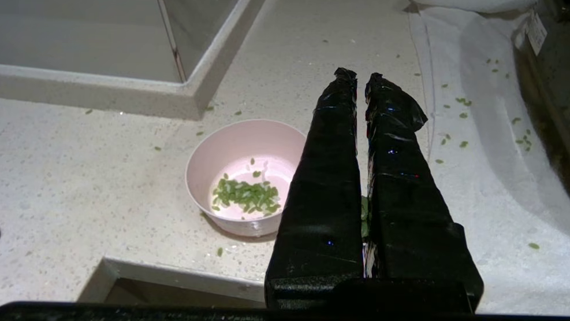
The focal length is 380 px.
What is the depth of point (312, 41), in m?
0.575
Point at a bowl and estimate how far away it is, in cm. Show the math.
Position in the image: (254, 146)
Edges: (222, 228), (257, 119)
Size in the image = √((257 − 222)² + (228 − 119)²) = 114 px
Physical size ≈ 11.3 cm
Distance from the camera = focal length × physical size / size in the image = 380 × 11.3 / 114 = 37.7 cm
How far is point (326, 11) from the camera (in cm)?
64.4
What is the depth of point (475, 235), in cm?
34.2
